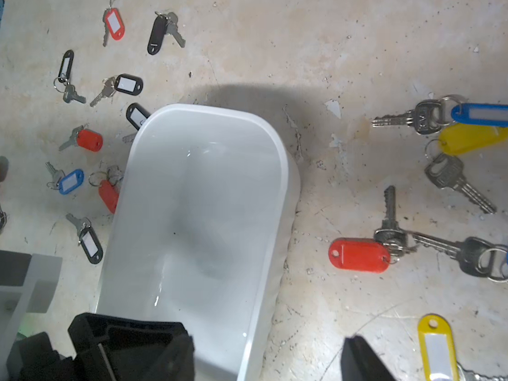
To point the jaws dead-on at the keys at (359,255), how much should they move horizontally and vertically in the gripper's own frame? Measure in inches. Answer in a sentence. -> It's 3.3 inches right and 2.9 inches down in the gripper's frame.
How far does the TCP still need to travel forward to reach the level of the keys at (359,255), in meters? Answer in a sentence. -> The forward offset of the keys at (359,255) from the gripper's fingertips along the approach axis is 0.136 meters.
